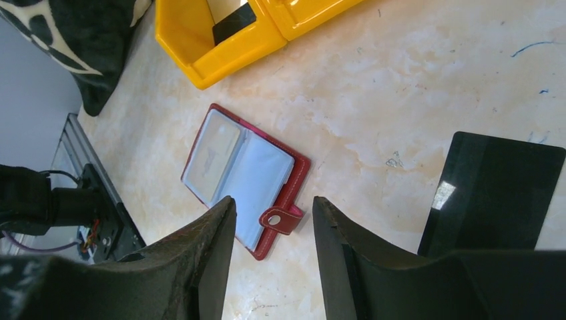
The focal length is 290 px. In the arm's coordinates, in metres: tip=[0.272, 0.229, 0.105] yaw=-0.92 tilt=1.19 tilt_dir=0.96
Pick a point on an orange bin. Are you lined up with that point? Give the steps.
Orange bin: at (288, 18)
Spot straight below the gripper: (349, 209)
Error right in the image ≈ -0.023 m
Error up in the image ≈ 0.150 m
Image right, in the arm's axes = (cos(yaw), sin(yaw)) = (cos(-0.92), sin(-0.92)) = (0.606, -0.796)
Image up, in the arm's axes = (-sin(yaw), cos(yaw)) = (0.796, 0.606)
Move = error right × image right + error up × image up = -0.023 × (0.606, -0.796) + 0.150 × (0.796, 0.606) = (0.105, 0.109) m
New position = tip + move = (0.272, 0.229) + (0.105, 0.109) = (0.377, 0.338) m
Distance to move = √(0.105² + 0.109²) = 0.151 m
Lined up (within 0.02 m)? 0.151 ≥ 0.02, so no
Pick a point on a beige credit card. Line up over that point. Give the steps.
Beige credit card: at (221, 133)
Spot straight below the gripper: (349, 209)
Error right in the image ≈ -0.136 m
Error up in the image ≈ 0.085 m
Image right, in the arm's axes = (cos(yaw), sin(yaw)) = (cos(-0.92), sin(-0.92)) = (0.606, -0.796)
Image up, in the arm's axes = (-sin(yaw), cos(yaw)) = (0.796, 0.606)
Move = error right × image right + error up × image up = -0.136 × (0.606, -0.796) + 0.085 × (0.796, 0.606) = (-0.015, 0.160) m
New position = tip + move = (0.272, 0.229) + (-0.015, 0.160) = (0.257, 0.389) m
Distance to move = √((-0.015)² + 0.160²) = 0.161 m
Lined up to begin with (within 0.02 m)? 0.161 ≥ 0.02, so no
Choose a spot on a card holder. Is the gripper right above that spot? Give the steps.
Card holder: at (215, 177)
Spot straight below the gripper: (349, 209)
Error right in the image ≈ -0.146 m
Error up in the image ≈ 0.038 m
Image right, in the arm's axes = (cos(yaw), sin(yaw)) = (cos(-0.92), sin(-0.92)) = (0.606, -0.796)
Image up, in the arm's axes = (-sin(yaw), cos(yaw)) = (0.796, 0.606)
Move = error right × image right + error up × image up = -0.146 × (0.606, -0.796) + 0.038 × (0.796, 0.606) = (-0.058, 0.139) m
New position = tip + move = (0.272, 0.229) + (-0.058, 0.139) = (0.214, 0.368) m
Distance to move = √((-0.058)² + 0.139²) = 0.151 m
Lined up (within 0.02 m)? 0.151 ≥ 0.02, so no
